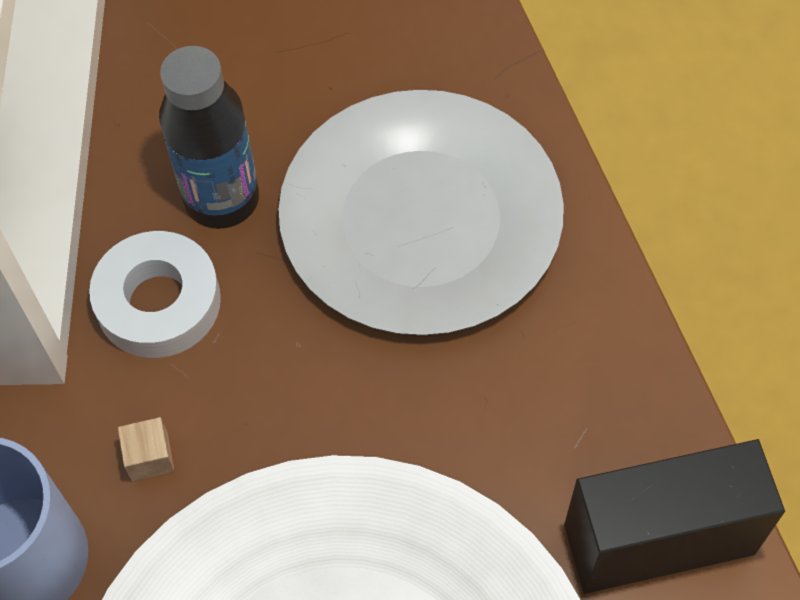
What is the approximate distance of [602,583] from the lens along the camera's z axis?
2.251ft

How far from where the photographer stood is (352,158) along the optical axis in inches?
31.75

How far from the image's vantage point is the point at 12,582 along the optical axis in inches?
25.37

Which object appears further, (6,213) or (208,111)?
(6,213)

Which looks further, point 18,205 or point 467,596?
point 18,205

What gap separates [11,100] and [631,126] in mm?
1016

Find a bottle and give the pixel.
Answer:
[207,139]

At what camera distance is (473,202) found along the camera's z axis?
2.615 feet

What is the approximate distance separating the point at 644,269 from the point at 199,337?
0.247 m

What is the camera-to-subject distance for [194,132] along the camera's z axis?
2.352ft

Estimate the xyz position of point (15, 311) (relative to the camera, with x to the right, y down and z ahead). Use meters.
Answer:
(-0.185, 0.006, 0.678)

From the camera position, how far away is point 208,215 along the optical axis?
2.573ft

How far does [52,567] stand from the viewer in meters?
0.663

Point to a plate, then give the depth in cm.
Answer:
[421,212], 79.5 cm

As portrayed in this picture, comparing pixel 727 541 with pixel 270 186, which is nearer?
pixel 727 541

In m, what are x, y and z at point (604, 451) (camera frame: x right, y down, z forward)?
(0.106, 0.079, 0.731)

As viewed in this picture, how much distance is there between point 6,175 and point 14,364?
12.4 centimetres

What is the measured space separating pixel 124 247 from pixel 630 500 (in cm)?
30.9

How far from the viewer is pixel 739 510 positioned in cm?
64.4
